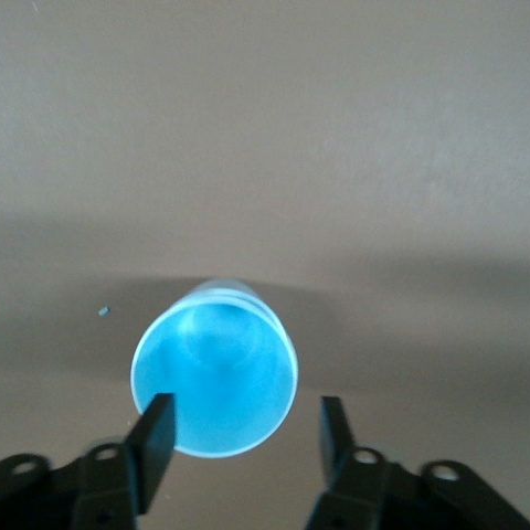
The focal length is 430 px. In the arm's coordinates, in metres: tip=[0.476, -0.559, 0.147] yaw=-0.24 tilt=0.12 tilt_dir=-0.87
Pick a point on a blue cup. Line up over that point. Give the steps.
Blue cup: pixel (218, 350)
Spot straight below the gripper: (240, 329)
Error right in the image ~ -0.016 m
Error up in the image ~ -0.014 m
Image right, in the arm's axes = (cos(yaw), sin(yaw)) = (cos(-0.24), sin(-0.24)) = (0.971, -0.238)
Image up, in the arm's axes = (-sin(yaw), cos(yaw)) = (0.238, 0.971)
Move = error right * image right + error up * image up = -0.016 * (0.971, -0.238) + (-0.014) * (0.238, 0.971) = (-0.019, -0.010) m
New position = tip + move = (0.476, -0.559) + (-0.019, -0.010) = (0.457, -0.569) m
Distance to move = sqrt((-0.019)**2 + (-0.010)**2) = 0.021 m
Lined up before the move (within 0.02 m)? 0.021 >= 0.02, so no
